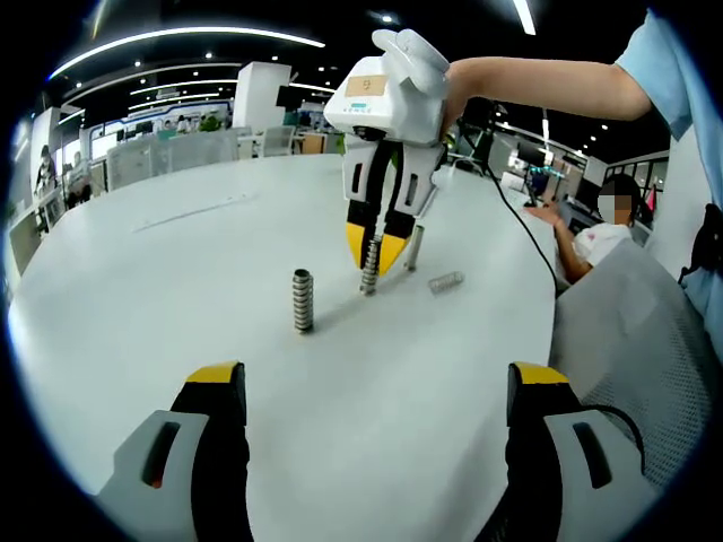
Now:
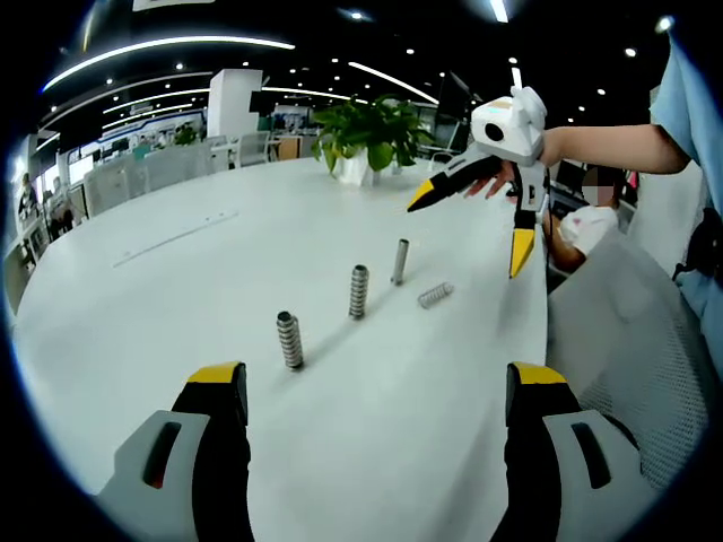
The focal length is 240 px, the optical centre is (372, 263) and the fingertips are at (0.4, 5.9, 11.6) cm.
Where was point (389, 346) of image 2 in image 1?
[397, 322]
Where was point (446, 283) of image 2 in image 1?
[457, 272]
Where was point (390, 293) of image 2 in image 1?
[402, 275]
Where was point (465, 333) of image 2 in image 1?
[472, 320]
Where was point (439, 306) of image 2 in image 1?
[449, 293]
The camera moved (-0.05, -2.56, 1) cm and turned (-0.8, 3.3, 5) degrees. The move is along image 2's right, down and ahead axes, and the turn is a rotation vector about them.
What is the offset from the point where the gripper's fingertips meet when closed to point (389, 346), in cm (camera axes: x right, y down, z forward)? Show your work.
Match in image 1: (397, 322)
Lens distortion: too large to triangulate
Estimated depth ≈ 20.8 cm
Right of the camera ≈ 1.5 cm
Down from the camera ≈ 7.4 cm
From the fingertips = (right, down, depth) - fingertips = (1.5, 7.4, 20.8) - (0.4, 5.9, 11.6) = (1.1, 1.5, 9.2) cm
Would closing now pinch that exact spot? no
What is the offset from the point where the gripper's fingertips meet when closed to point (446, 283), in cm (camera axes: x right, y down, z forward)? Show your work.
Match in image 1: (457, 272)
Lens distortion: small
With the camera's turn undone = (457, 272) rotated by (0.8, -3.3, -5) degrees = (442, 262)
Shift in y = 262 - 283 = -21 px
Pixels from centre = 262 - 263 = -1 px
Depth = (focal length × move down - pixels from centre × move ahead) / shift = (240 × (-2.56) - (-1) × 1) / (-21) = (-614.4 - (-1)) / (-21) = -613.4 / (-21) = 29.2 cm
Right of the camera ≈ 9.4 cm
Down from the camera ≈ 2.5 cm
From the fingertips = (right, down, depth) - fingertips = (9.4, 2.5, 29.2) - (0.4, 5.9, 11.6) = (9.0, -3.4, 17.6) cm
Would closing now pinch that exact spot? no
